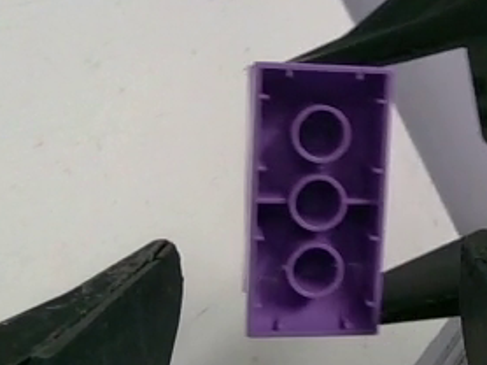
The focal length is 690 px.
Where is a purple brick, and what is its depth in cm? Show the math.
Pixel: (323, 116)
Edges: (316, 335), (321, 65)
Size in the image = √((321 − 316)² + (335 − 65)²) = 270 px
Real size ≈ 6.4 cm
Distance = focal length × real size / size in the image = 690 × 6.4 / 270 = 16.4 cm
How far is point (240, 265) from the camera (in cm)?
50.1
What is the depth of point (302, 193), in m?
0.161
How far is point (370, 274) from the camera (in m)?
0.165
